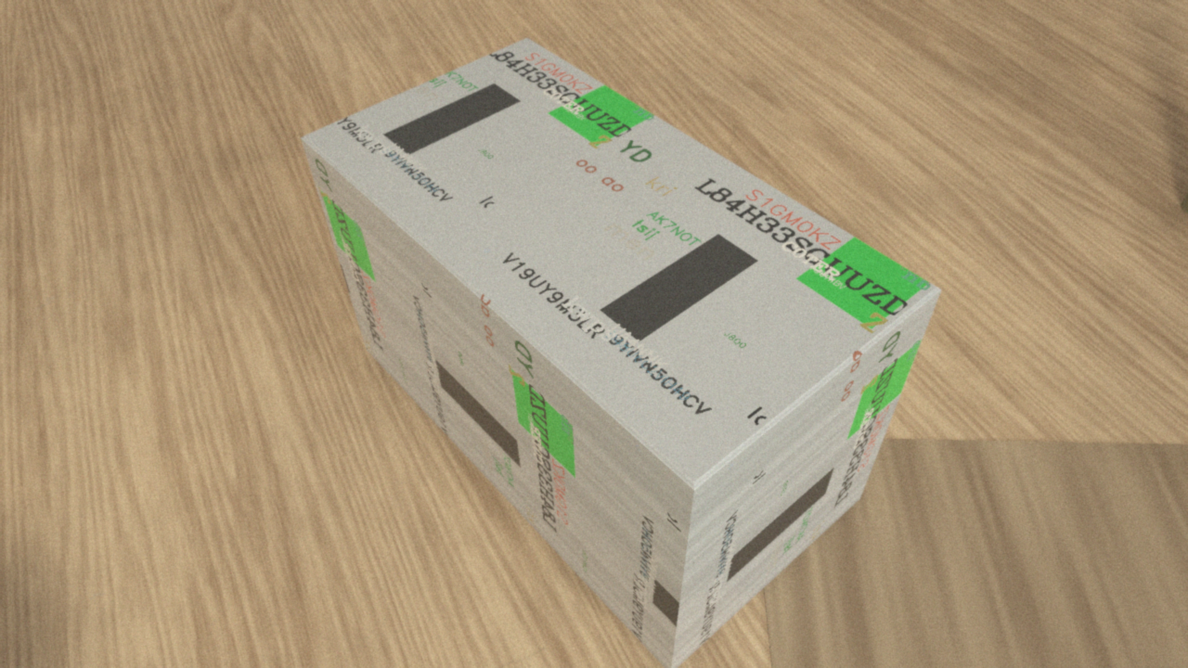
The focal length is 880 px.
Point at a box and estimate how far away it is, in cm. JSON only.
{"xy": [619, 329], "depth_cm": 15.9}
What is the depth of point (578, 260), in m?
0.171
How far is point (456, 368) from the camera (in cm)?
19.9
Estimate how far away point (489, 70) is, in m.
0.219
